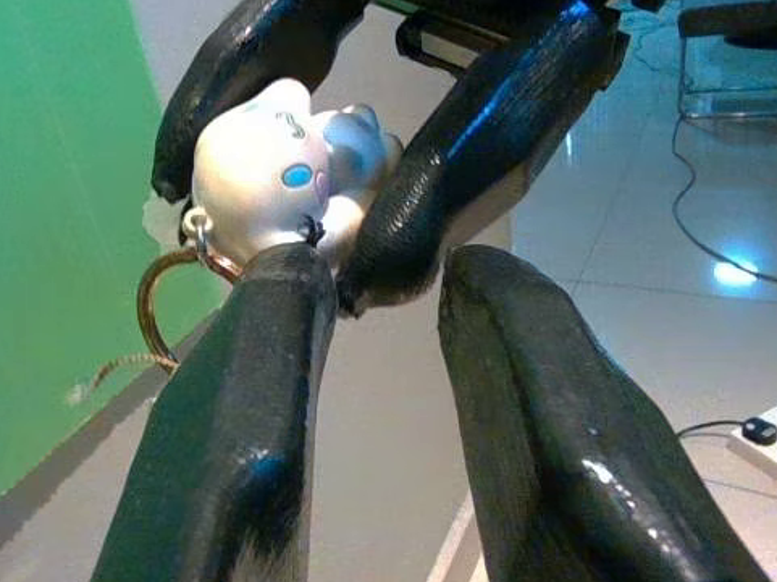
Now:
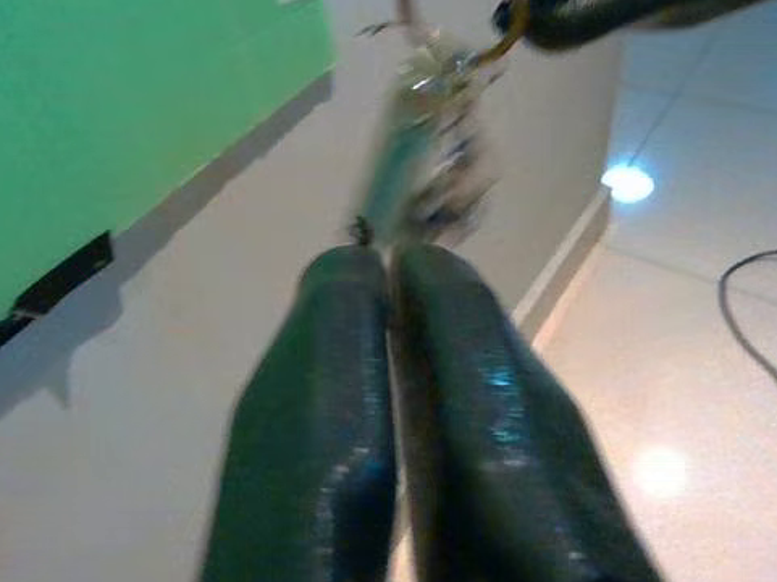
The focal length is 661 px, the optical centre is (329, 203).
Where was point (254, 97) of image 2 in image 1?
[139, 341]
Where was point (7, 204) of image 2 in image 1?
out of view
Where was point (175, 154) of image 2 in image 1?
[58, 406]
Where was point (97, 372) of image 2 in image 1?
out of view
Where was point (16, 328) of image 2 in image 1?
out of view
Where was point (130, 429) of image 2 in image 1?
out of view
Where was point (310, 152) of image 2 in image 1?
hidden
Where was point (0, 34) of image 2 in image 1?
out of view
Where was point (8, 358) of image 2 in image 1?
out of view
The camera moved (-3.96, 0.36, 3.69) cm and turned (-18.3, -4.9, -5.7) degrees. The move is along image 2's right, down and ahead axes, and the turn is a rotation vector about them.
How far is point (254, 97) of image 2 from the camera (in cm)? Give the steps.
Same point in image 1: (139, 341)
Lens distortion: small
With the camera's turn undone = (139, 341) rotated by (18.3, 4.9, 5.7) degrees = (199, 111)
Disparity in x = 199 − 254 = -55 px
Pixels from centre = 199 − 329 = -130 px
Depth = (focal length × move right − pixels from centre × move ahead) / disparity = (661 × (-3.96) − (-130) × 3.69) / (-55) = (-2617.56 − (-479.7)) / (-55) = -2137.86 / (-55) = 38.9 cm
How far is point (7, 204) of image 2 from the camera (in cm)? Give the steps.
Same point in image 1: out of view, so can't triangulate
Depth by eye ≈ 28.6 cm
